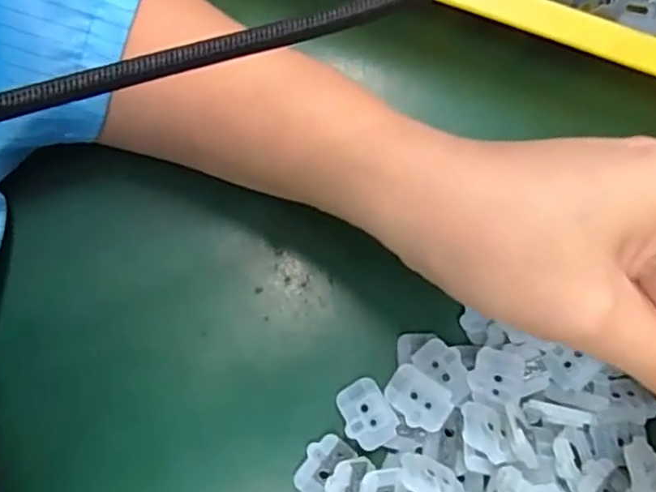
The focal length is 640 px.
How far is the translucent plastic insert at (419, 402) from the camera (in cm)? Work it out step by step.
Opposite edges: (389, 380), (447, 419)
Actual size ≈ 2.4 cm
Size in pixels = √((447 − 389)² + (419 − 380)²) = 70 px
Distance from the camera = focal length × actual size / size in pixels = 640 × 2.4 / 70 = 21.9 cm
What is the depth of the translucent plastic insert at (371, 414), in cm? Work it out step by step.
Opposite edges: (347, 386), (384, 444)
Actual size ≈ 2.4 cm
Size in pixels = √((384 − 347)² + (444 − 386)²) = 69 px
Distance from the camera = focal length × actual size / size in pixels = 640 × 2.4 / 69 = 22.3 cm
